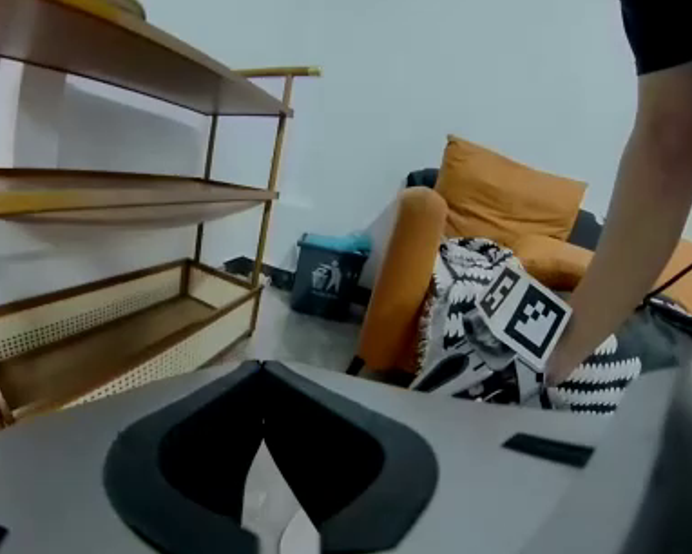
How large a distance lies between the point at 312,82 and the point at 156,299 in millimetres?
1089

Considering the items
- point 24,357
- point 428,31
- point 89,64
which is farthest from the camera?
point 428,31

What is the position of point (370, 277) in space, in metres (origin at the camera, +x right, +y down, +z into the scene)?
(0.110, 0.005, 1.269)

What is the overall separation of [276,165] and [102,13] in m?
0.548

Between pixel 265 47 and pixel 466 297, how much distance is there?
1.117 meters

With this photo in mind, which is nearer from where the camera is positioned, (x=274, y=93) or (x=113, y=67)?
(x=113, y=67)

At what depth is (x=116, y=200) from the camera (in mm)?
229

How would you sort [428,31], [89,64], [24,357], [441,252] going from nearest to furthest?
1. [89,64]
2. [24,357]
3. [441,252]
4. [428,31]

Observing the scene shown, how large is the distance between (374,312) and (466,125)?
918 mm

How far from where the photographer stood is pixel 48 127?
0.252 m

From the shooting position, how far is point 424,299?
0.581 metres

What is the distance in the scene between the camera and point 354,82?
3.310ft

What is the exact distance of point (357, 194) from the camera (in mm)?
1160

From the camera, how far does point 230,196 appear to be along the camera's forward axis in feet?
1.493

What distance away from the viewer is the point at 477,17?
34.28 inches

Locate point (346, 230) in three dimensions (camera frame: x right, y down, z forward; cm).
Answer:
(0.8, -20.1, 121.0)

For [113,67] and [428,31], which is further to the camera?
[428,31]

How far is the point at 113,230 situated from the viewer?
50.9 centimetres

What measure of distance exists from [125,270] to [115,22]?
639 millimetres

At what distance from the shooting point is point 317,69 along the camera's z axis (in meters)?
0.559

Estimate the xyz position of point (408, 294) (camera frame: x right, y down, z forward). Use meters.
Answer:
(0.125, 0.035, 0.569)

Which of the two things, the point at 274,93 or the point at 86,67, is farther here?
the point at 274,93

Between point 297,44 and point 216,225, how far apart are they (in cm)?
91.4
